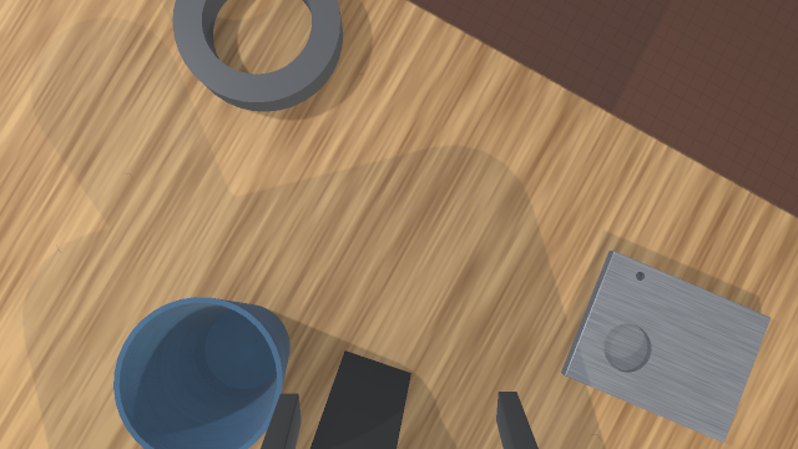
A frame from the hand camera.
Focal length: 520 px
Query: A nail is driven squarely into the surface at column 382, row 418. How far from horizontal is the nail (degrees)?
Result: 36
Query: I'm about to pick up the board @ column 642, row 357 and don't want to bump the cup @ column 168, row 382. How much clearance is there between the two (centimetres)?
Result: 19
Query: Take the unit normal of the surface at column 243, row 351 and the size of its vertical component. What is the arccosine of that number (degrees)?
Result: 0
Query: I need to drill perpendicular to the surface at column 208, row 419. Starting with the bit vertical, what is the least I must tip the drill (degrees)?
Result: 82
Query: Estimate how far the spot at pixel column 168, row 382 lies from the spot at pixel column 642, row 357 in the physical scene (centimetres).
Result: 32
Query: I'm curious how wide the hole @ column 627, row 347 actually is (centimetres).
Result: 3
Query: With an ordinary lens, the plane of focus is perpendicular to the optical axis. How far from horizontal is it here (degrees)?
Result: 3
